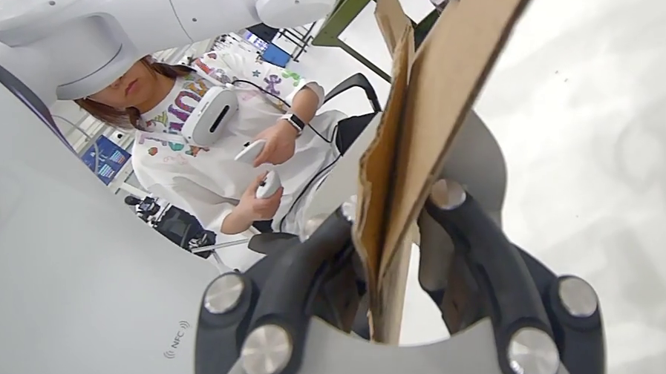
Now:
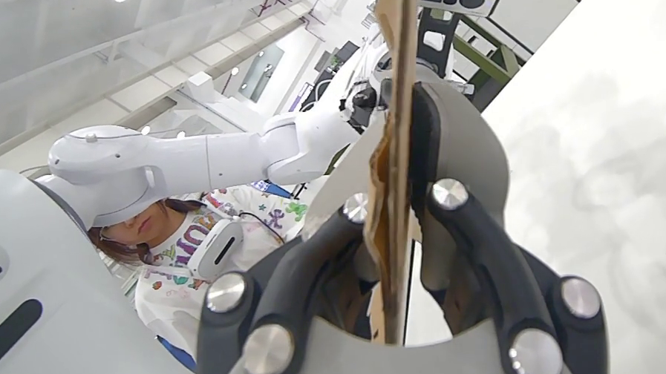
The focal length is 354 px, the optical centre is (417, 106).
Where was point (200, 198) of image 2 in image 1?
[189, 63]
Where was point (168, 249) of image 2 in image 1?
[160, 115]
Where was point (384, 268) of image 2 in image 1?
on the gripper
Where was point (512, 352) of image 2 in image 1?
on the gripper
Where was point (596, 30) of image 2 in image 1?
out of view
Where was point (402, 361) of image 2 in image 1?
on the gripper
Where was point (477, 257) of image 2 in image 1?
on the gripper
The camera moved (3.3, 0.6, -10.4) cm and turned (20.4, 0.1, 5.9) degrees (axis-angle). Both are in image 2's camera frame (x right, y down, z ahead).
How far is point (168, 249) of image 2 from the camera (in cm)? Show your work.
Match in image 1: (160, 115)
Lens distortion: too large to triangulate
Estimated depth ≈ 85.9 cm
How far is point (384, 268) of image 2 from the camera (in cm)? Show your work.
Match in image 1: it moves with the camera, so can't triangulate
Estimated depth ≈ 8.0 cm
